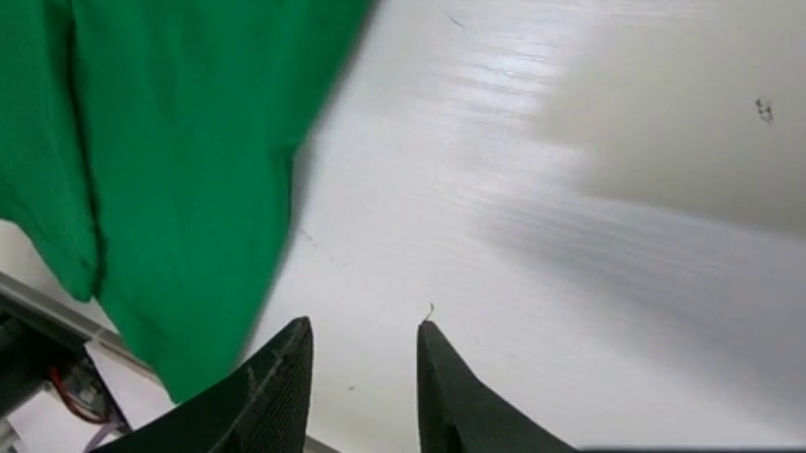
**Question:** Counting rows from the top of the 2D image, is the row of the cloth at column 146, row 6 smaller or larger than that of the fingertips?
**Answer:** The row number is smaller for the cloth at column 146, row 6.

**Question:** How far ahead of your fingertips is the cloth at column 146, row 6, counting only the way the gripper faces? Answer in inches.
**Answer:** Approx. 4.2 inches.

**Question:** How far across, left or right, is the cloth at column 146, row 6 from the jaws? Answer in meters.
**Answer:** It comes to 0.069 meters to the left.

